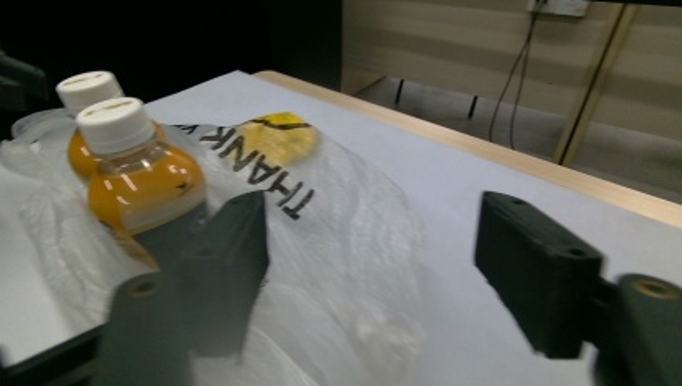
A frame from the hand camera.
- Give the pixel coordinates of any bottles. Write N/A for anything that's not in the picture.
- (x=138, y=185)
